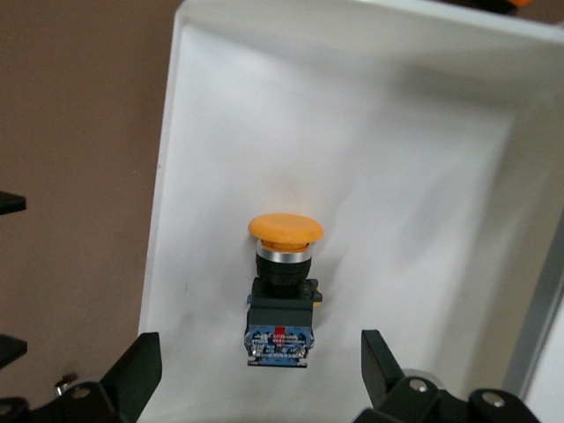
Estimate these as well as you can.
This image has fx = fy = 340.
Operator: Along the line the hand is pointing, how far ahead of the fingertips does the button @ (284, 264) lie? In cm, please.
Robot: Roughly 2.3 centimetres.
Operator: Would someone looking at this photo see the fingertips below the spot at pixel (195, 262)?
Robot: Yes.
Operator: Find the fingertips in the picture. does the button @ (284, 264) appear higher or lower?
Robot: The button @ (284, 264) is higher in the picture.
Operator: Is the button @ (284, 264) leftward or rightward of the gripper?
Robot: Hmm, right.
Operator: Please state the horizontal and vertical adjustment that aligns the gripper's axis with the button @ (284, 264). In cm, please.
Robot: The gripper should go 1.1 centimetres right and 2.9 centimetres up.
